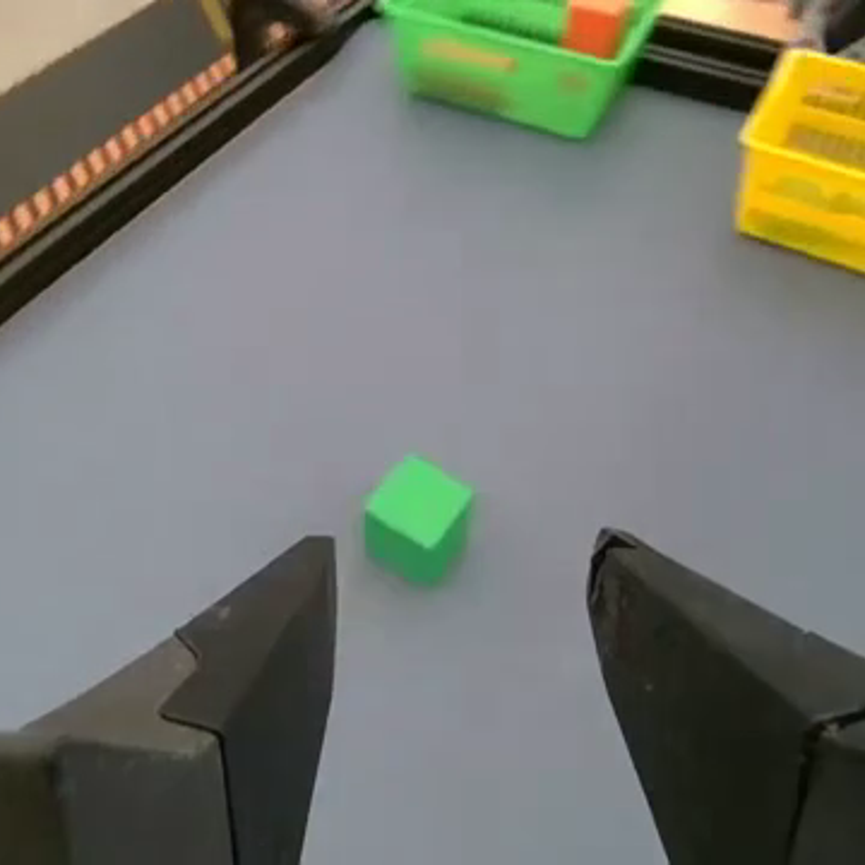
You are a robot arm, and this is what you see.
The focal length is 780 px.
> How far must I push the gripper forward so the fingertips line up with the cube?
Around 14.8 cm.
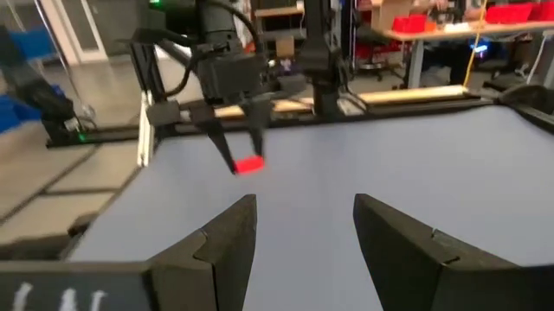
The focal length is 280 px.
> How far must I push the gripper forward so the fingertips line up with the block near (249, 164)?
Around 23.1 cm.
